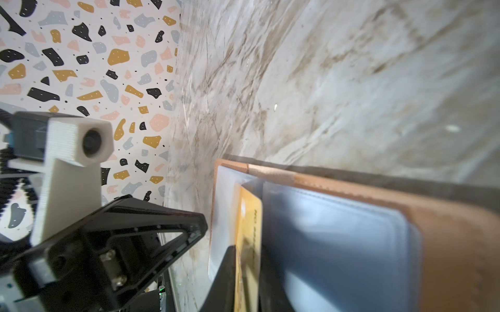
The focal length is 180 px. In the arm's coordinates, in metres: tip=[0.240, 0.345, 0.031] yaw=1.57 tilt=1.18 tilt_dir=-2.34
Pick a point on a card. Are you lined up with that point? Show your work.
Card: pixel (249, 224)
Where the gripper would land if lowered vertically: (271, 250)
Gap right in the picture ~ 0.007 m (as if seen from straight overhead; perspective puts the point's pixel left of the landing spot)
Gap up in the picture ~ 0.016 m
Picture right, in the arm's axes = (cos(yaw), sin(yaw)) = (cos(1.57), sin(1.57)) = (0.001, 1.000)
Picture up, in the arm's axes = (-sin(yaw), cos(yaw)) = (-1.000, 0.001)
Move = gap right * picture right + gap up * picture up = 0.007 * (0.001, 1.000) + 0.016 * (-1.000, 0.001) = (-0.016, 0.007) m
New position = tip + move = (0.240, 0.345) + (-0.016, 0.007) = (0.224, 0.352) m
Length of the move = sqrt((-0.016)**2 + 0.007**2) = 0.017 m
Lined up (within 0.02 m)? 0.017 < 0.02, so yes
